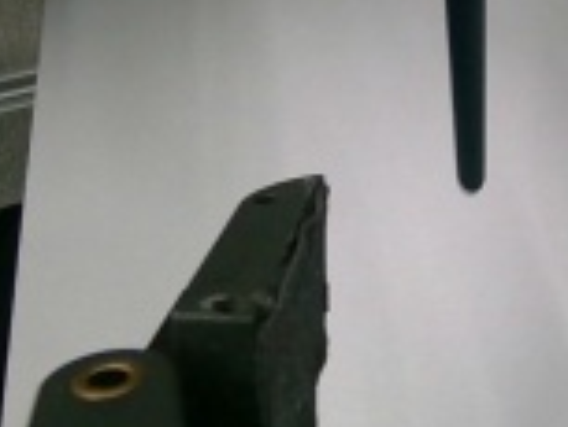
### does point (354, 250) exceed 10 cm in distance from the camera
Yes

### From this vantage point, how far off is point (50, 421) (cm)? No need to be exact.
7

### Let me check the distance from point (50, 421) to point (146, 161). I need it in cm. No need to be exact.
18

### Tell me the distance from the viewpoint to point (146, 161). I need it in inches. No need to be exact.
10

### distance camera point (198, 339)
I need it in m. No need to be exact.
0.08

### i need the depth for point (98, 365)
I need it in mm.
76

